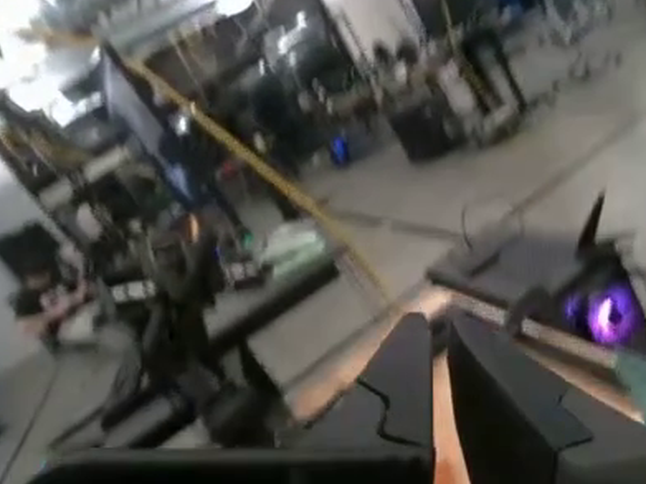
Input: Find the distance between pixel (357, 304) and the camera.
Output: 2.92 m
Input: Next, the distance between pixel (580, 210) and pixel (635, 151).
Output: 0.58 m
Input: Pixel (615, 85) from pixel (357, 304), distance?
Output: 2.64 m
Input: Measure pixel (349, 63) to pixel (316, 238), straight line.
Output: 4.04 m
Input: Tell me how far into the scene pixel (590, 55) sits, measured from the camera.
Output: 4.35 m
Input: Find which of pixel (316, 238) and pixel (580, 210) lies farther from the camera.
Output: Pixel (580, 210)
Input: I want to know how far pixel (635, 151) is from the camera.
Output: 2.83 m
